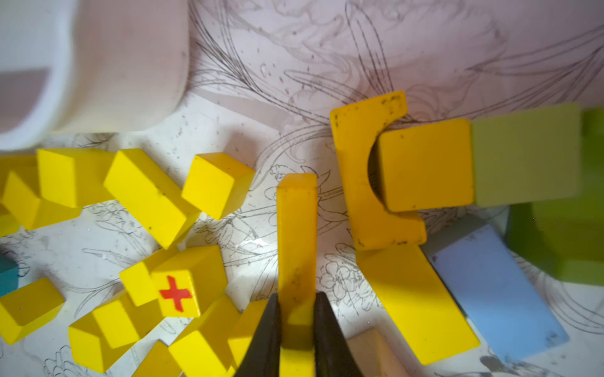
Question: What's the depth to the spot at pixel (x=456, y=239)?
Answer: 9.7 cm

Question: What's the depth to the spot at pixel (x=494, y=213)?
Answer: 10.3 cm

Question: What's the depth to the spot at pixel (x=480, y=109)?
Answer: 9.8 cm

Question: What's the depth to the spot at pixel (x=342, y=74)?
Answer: 11.0 cm

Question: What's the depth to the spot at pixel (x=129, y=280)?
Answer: 13.7 cm

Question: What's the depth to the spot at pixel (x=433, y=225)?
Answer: 11.1 cm

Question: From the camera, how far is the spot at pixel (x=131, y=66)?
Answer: 8.9 cm

